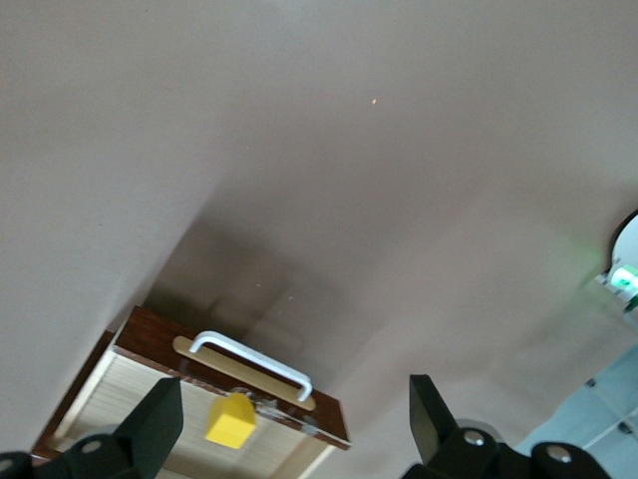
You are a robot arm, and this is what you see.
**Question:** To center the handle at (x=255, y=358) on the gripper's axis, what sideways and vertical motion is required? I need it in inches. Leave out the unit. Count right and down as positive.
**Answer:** (-2.7, 4.8)

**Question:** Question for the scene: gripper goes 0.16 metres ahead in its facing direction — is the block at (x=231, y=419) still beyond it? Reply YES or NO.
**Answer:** YES

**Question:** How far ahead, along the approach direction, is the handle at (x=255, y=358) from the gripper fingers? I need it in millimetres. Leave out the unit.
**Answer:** 300

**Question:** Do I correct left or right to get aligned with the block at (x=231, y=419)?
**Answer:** left

